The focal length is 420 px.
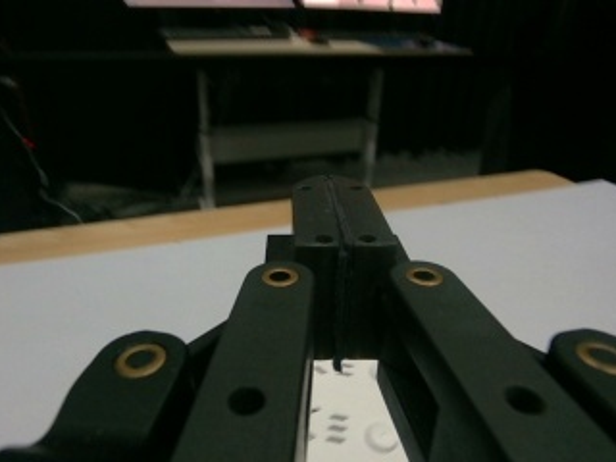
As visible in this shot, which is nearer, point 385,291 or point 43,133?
point 385,291

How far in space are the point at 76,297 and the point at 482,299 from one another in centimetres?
33.9

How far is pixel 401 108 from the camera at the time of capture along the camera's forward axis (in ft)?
8.06

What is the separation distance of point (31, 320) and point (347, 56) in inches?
45.35

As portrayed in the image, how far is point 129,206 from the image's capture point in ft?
6.22

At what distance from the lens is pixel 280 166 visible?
208.2 centimetres

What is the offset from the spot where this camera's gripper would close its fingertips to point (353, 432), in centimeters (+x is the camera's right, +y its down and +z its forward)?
(1.6, 9.9, 9.9)

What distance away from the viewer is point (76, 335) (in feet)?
0.98

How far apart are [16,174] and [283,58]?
955mm

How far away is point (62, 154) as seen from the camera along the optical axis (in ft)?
6.15

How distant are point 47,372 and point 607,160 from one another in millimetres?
1296

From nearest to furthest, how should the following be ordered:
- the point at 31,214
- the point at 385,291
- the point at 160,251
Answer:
the point at 385,291 → the point at 160,251 → the point at 31,214

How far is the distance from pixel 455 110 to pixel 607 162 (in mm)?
1524

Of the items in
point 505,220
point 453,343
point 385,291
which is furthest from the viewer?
point 505,220

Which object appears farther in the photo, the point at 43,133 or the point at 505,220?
the point at 43,133

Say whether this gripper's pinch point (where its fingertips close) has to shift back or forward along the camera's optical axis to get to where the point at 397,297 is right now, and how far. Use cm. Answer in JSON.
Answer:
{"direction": "back", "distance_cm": 3.7}

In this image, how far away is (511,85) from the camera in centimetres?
142.9

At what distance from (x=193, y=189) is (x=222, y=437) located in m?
2.13

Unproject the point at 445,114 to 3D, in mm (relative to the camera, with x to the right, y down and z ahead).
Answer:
(824, -697, 2521)

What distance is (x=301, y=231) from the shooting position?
90mm

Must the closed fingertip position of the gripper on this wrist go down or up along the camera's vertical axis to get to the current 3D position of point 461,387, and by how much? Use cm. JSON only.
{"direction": "down", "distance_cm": 1.8}

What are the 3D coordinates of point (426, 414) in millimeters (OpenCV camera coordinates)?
(20, 31, 71)

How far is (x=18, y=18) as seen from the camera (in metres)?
1.61

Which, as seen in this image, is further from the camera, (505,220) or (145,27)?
(145,27)

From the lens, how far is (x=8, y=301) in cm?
32.6

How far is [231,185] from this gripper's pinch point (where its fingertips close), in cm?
196.4

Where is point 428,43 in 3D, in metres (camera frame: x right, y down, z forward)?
(0.424, -0.661, 1.479)
